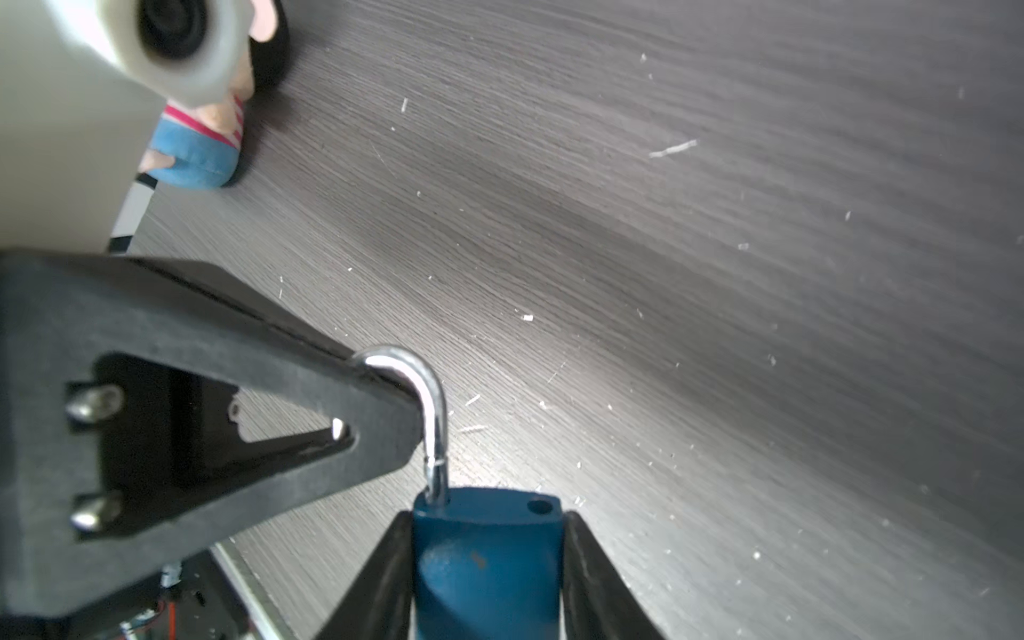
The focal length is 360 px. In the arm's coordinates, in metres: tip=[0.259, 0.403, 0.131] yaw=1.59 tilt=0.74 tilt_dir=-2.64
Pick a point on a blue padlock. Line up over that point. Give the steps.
Blue padlock: at (487, 576)
Spot straight below the gripper: (484, 528)
Error right in the image ≈ 0.006 m
Error up in the image ≈ -0.004 m
Image right, in the arm's axes = (cos(yaw), sin(yaw)) = (cos(1.59), sin(1.59)) = (-0.019, 1.000)
Image up, in the arm's axes = (-sin(yaw), cos(yaw)) = (-1.000, -0.019)
Move = error right · image right + error up · image up = 0.006 · (-0.019, 1.000) + (-0.004) · (-1.000, -0.019) = (0.004, 0.006) m
Target = tip + move = (0.259, 0.403) + (0.004, 0.006) = (0.263, 0.409) m
Length of the move = √(0.004² + 0.006²) = 0.007 m
Lined up before moving (within 0.02 m)? 0.007 < 0.02, so yes
